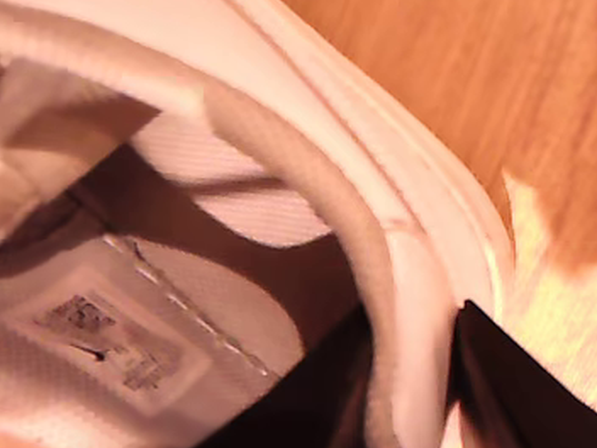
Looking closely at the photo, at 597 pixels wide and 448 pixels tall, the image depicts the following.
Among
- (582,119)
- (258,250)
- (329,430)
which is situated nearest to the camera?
(329,430)

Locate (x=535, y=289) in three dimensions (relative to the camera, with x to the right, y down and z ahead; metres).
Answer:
(0.059, 0.017, 0.188)

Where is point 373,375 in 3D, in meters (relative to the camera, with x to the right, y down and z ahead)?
(0.011, 0.022, 0.114)

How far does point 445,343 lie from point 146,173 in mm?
108

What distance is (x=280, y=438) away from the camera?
0.293ft

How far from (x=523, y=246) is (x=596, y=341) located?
29mm

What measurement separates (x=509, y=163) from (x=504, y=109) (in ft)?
0.044

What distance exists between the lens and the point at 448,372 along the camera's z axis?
12.0 cm

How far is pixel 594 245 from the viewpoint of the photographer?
18.1 centimetres

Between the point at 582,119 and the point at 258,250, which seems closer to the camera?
the point at 582,119

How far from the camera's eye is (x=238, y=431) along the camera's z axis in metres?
0.091

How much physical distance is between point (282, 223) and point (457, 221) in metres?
0.044

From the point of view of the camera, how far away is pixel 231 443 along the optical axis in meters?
0.089

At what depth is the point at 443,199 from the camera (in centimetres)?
18.3

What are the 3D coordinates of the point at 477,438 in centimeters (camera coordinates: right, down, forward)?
(2.5, 3.0, 10.9)

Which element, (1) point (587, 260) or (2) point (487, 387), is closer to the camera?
(2) point (487, 387)

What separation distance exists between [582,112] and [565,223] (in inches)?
1.07

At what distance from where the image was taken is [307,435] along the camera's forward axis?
0.294ft

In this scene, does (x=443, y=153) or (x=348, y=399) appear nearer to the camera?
(x=348, y=399)

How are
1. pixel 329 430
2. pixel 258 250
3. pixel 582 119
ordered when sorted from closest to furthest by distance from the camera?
pixel 329 430 → pixel 582 119 → pixel 258 250

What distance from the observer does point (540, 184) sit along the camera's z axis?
0.183 meters

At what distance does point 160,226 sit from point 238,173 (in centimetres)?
2.5

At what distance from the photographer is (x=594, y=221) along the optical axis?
18.0 centimetres
